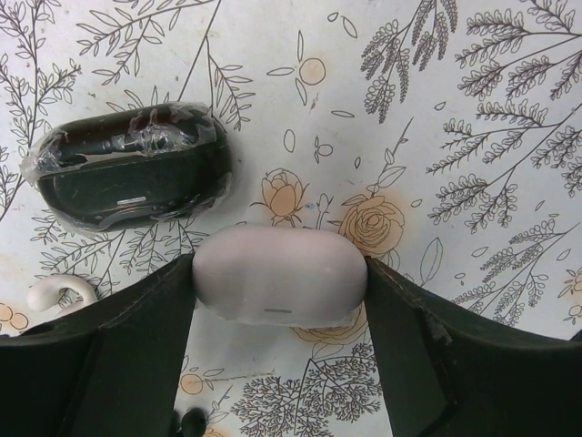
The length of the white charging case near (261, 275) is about 6.4 cm.
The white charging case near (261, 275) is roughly 3.7 cm across.
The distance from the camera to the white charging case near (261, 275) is 12.8 cm.
